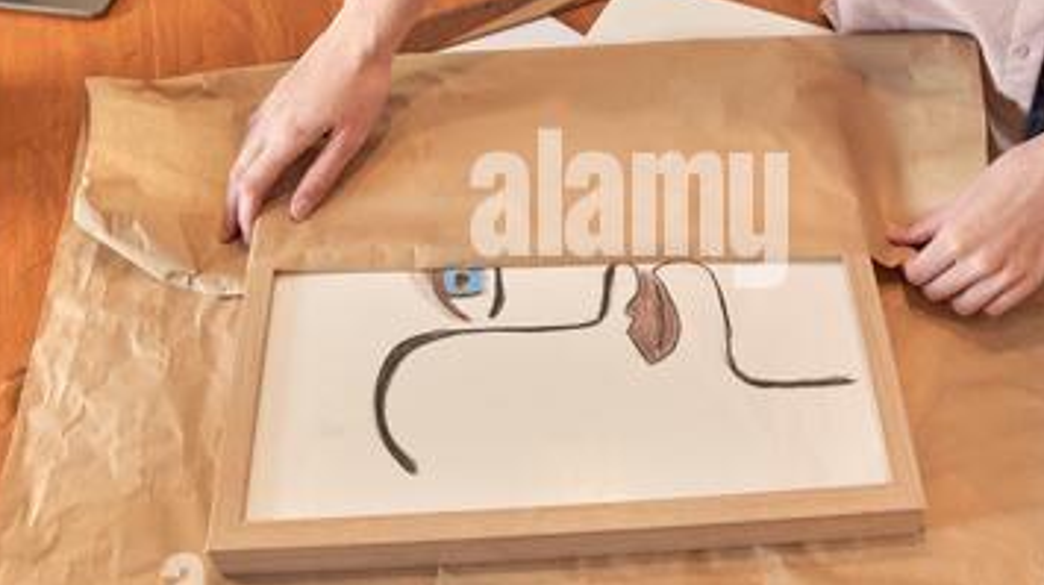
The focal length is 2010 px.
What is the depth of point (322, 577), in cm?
120.2
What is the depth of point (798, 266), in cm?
132.6
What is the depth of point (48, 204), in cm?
144.2
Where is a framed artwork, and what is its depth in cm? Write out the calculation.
Pixel: (557, 413)
Endpoints: (227, 430), (898, 401)
Apparent size = sqrt((898 - 227)**2 + (430 - 401)**2) = 672 px
True size ~ 41.8 cm
Depth = focal length * true size / apparent size = 2010 * 41.8 / 672 = 125.0 cm
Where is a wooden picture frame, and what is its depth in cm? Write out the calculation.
Pixel: (554, 521)
Endpoints: (213, 510), (919, 480)
Apparent size = sqrt((919 - 213)**2 + (510 - 480)**2) = 707 px
True size ~ 42.2 cm
Depth = focal length * true size / apparent size = 2010 * 42.2 / 707 = 120.0 cm
